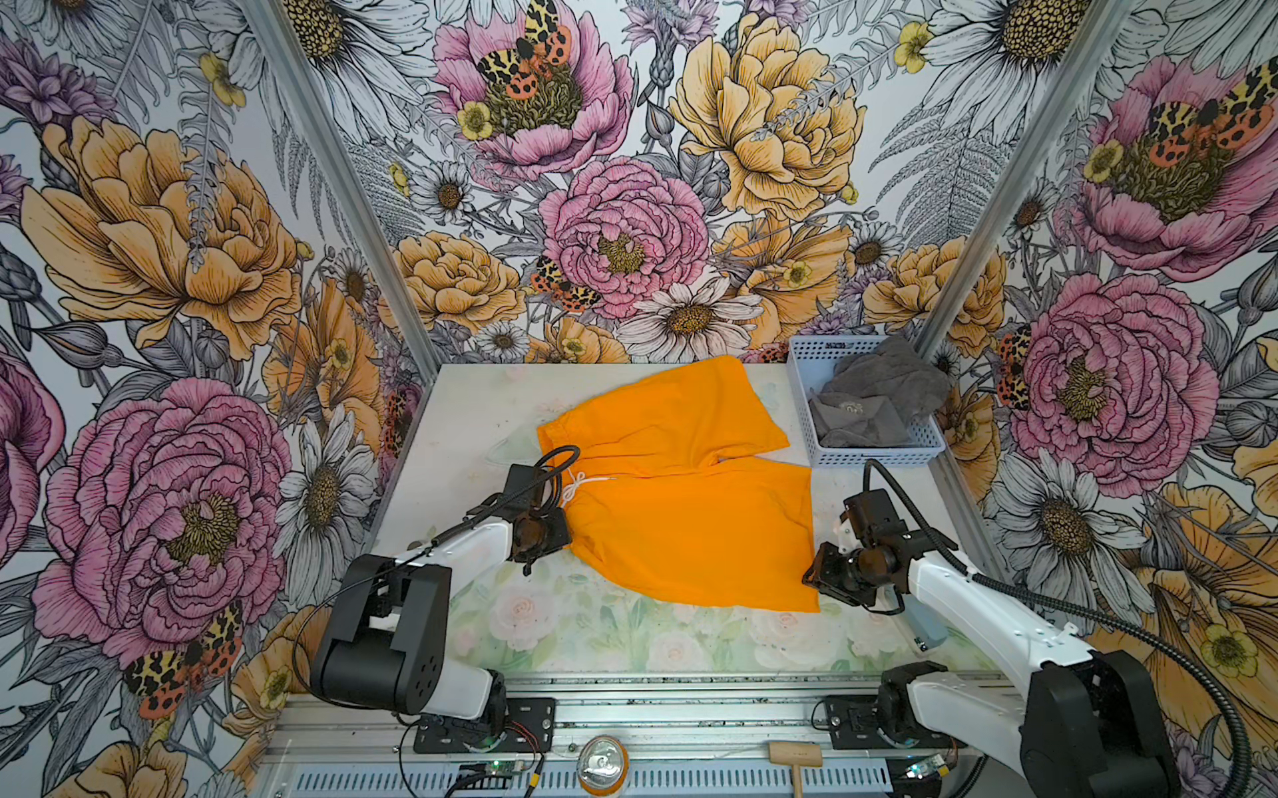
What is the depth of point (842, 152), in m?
0.896
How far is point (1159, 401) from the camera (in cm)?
67.6
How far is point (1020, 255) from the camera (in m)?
0.927
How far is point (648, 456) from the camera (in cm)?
104.2
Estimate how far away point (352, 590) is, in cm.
46.2
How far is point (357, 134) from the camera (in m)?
0.862
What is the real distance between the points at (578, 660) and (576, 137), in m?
0.877
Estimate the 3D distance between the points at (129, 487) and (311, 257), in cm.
44.8
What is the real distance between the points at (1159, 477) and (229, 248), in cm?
127.9
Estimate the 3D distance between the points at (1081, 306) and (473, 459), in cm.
112.0
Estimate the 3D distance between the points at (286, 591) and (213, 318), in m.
0.417
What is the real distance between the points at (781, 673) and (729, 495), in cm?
32.1
